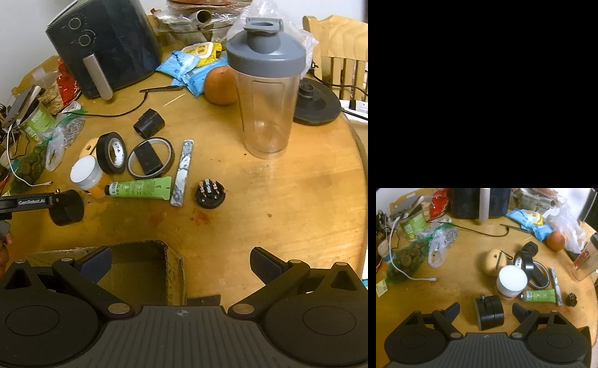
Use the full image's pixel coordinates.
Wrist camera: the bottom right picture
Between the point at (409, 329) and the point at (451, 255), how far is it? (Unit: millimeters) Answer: roughly 223 millimeters
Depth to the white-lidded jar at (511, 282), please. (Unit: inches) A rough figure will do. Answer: It's about 6 inches away.
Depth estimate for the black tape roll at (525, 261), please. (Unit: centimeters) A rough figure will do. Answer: 18 centimeters, roughly.
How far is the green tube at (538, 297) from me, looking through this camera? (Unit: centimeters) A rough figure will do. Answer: Estimated at 20 centimeters.
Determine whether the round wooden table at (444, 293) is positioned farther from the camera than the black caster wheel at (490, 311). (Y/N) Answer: Y
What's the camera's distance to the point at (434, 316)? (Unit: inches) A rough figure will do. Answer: The depth is 3 inches.
